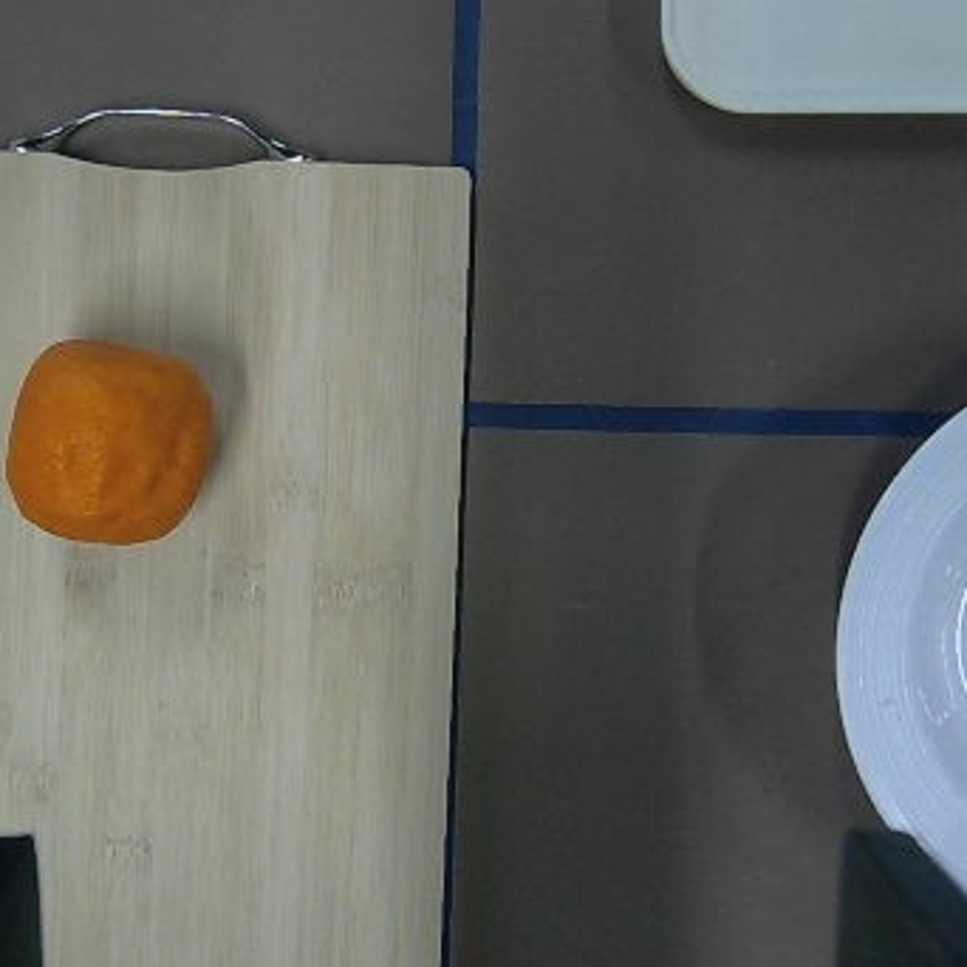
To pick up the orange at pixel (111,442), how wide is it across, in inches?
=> 2.9
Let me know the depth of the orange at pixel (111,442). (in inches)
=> 17.4
